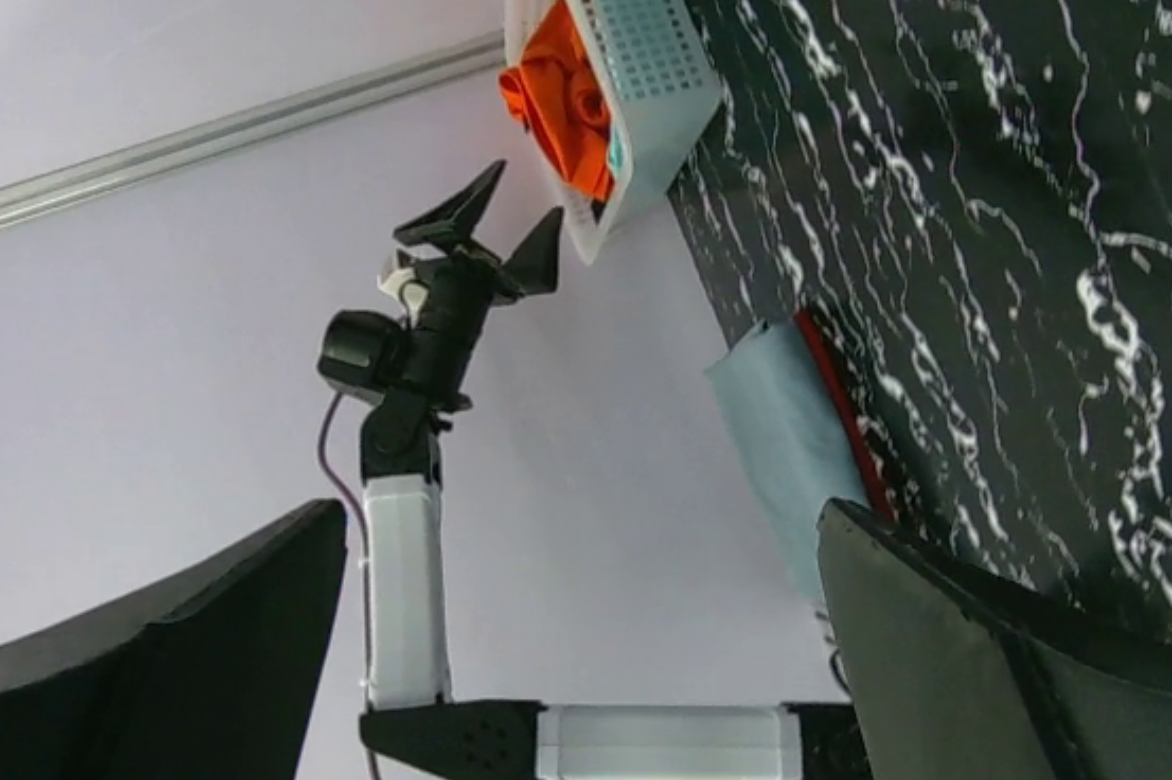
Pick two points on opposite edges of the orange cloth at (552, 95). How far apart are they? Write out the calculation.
Actual span ≈ 14.4 cm
Edge pixels: (531, 39), (590, 196)
Apparent span = √((590 − 531)² + (196 − 39)²) = 168 px
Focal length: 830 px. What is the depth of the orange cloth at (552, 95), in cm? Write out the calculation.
Depth = focal length × actual span ÷ apparent span = 830 × 14.4 ÷ 168 = 71.1 cm
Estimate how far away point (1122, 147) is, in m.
0.332
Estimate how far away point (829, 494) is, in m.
0.666
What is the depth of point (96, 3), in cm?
67.6
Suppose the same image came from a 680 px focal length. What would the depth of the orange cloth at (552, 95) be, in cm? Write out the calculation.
Depth = focal length × actual span ÷ apparent span = 680 × 14.4 ÷ 168 = 58.3 cm
